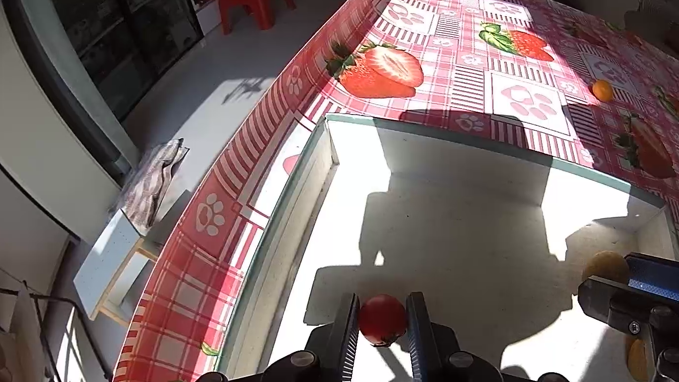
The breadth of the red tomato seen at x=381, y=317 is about 20 millimeters.
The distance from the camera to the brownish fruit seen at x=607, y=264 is 116 millimeters.
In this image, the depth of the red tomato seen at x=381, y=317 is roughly 112 millimeters.
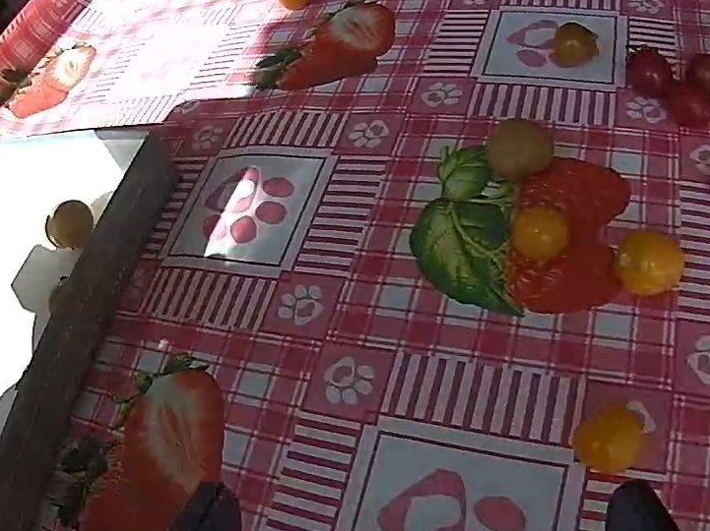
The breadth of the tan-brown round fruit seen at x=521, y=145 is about 26 millimeters.
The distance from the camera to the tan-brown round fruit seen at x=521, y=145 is 227 millimeters.
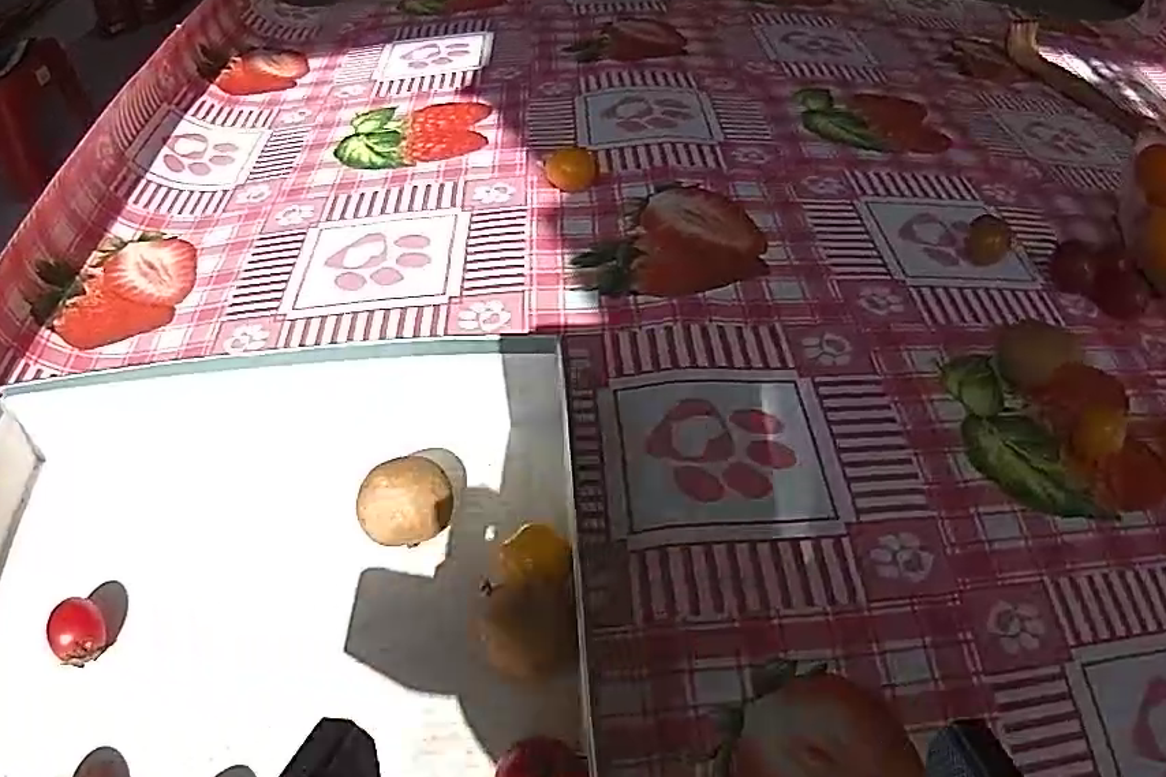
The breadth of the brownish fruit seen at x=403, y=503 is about 28 millimeters.
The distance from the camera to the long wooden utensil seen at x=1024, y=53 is 510 millimeters.
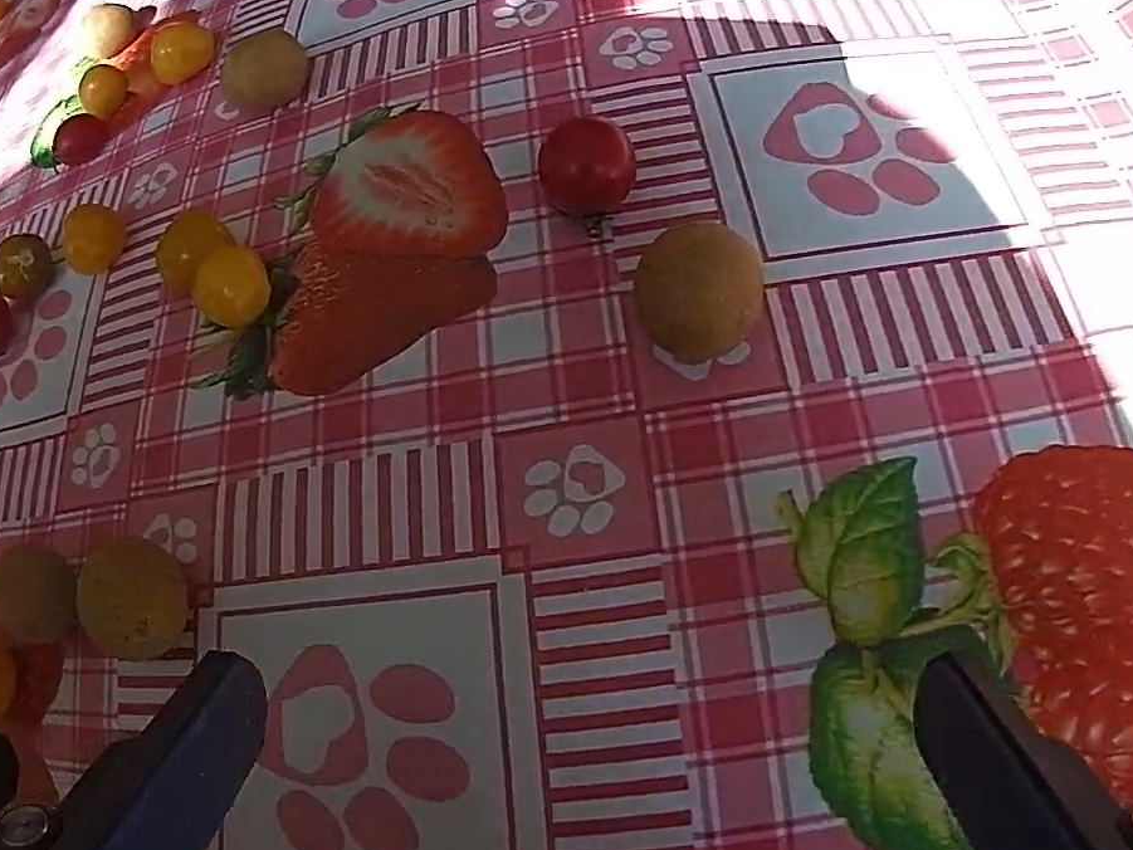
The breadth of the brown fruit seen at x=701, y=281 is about 24 millimeters.
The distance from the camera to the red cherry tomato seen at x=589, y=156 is 158 millimeters.
